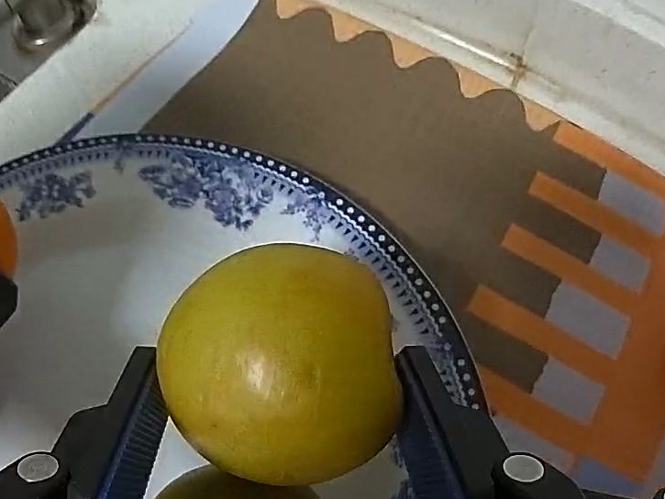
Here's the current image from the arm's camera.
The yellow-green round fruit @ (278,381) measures 4.4 cm across.
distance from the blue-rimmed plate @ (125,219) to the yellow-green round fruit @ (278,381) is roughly 10.4 cm
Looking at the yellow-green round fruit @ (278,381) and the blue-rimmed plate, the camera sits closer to the yellow-green round fruit.
